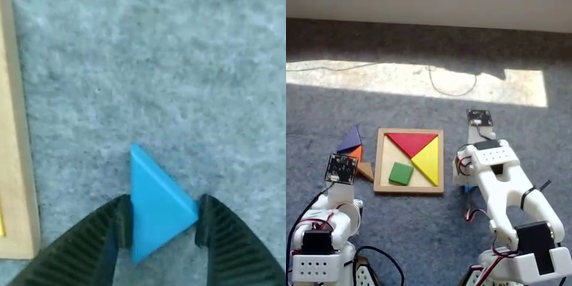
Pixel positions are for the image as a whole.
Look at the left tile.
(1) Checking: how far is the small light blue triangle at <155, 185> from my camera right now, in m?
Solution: I'd say 0.10 m.
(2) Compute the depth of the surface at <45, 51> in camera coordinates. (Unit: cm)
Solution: Depth: 10 cm.
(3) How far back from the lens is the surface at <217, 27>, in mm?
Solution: That's 96 mm.
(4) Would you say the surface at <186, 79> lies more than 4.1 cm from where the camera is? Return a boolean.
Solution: True
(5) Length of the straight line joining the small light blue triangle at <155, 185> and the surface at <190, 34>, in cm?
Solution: Around 5 cm, point to point.
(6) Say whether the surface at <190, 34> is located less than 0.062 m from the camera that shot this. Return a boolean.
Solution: False
